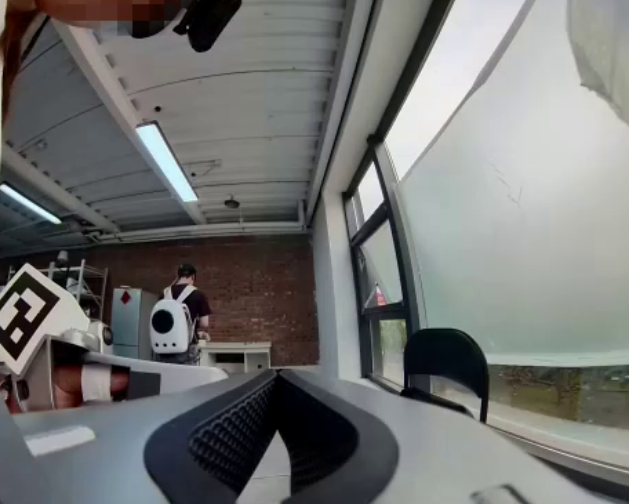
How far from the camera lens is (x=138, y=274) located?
2802 millimetres

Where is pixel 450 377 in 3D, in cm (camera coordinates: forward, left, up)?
(57.7, -46.8, -40.4)

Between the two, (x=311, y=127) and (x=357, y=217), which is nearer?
(x=311, y=127)

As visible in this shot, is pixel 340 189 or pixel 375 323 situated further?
pixel 340 189

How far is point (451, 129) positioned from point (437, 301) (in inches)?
38.56

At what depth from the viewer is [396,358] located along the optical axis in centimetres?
173.4

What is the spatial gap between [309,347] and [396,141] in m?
2.806

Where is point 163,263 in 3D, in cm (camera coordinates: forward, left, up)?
(294.7, 252.2, -14.9)

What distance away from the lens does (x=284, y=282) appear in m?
3.228

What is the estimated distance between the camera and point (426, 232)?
129.6cm

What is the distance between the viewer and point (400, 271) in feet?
4.626

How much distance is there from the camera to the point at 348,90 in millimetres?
1411

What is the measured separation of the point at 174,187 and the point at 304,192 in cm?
173.1

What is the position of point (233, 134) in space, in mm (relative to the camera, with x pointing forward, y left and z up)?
(1850, 768, 1188)

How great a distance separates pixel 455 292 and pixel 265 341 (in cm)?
263.1

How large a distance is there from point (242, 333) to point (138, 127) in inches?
111.14

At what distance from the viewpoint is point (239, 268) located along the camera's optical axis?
10.385 ft

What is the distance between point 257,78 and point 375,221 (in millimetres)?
1545

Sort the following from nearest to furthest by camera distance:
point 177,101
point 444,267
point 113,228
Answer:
point 444,267
point 177,101
point 113,228

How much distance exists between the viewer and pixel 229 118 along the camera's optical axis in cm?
165.9

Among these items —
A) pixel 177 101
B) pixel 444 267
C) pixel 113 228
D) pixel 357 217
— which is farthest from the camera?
pixel 113 228

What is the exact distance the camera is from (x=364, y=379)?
6.259ft

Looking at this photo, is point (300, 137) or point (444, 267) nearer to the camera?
point (444, 267)
